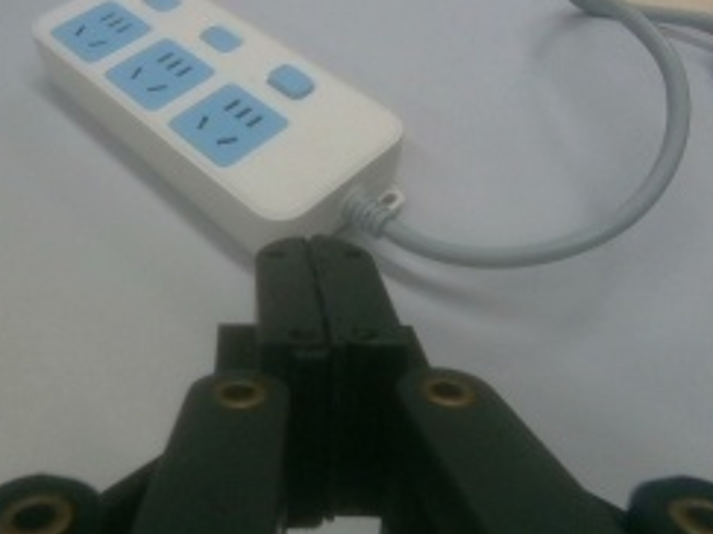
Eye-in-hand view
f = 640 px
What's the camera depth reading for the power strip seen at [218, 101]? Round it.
~0.24 m
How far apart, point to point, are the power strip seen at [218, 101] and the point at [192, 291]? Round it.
~0.07 m
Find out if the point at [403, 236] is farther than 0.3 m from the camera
No
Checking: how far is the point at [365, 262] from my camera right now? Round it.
~0.11 m
